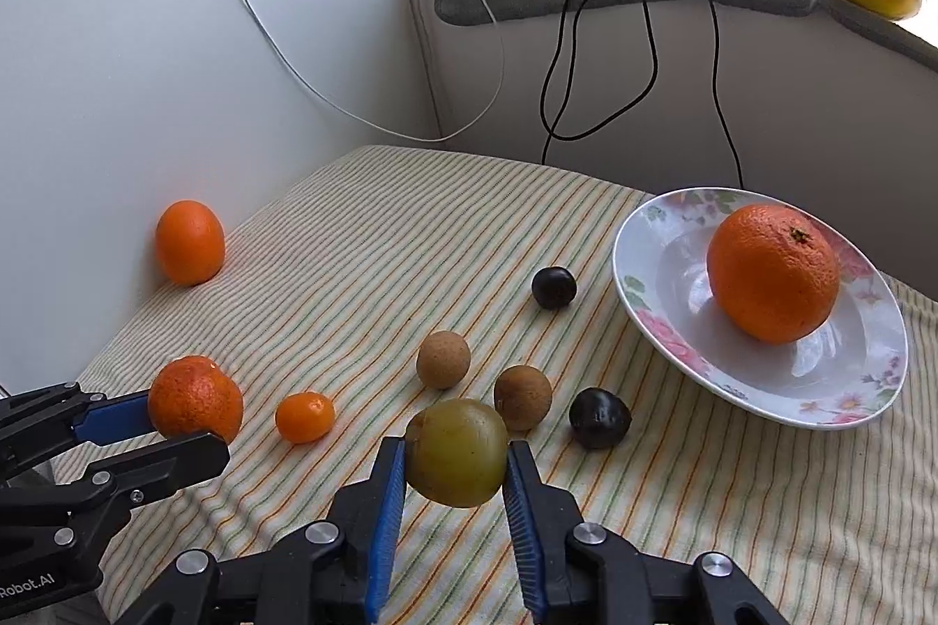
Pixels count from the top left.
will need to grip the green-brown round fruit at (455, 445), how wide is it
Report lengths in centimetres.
I'd say 2.7 cm.

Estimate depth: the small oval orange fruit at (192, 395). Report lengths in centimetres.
Somewhere near 13.2 cm.

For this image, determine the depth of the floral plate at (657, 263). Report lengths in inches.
The depth is 8.3 in.

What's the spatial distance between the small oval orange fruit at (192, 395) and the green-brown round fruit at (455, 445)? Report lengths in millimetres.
About 96 mm.

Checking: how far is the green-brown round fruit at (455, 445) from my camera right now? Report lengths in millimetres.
Estimated at 108 mm.

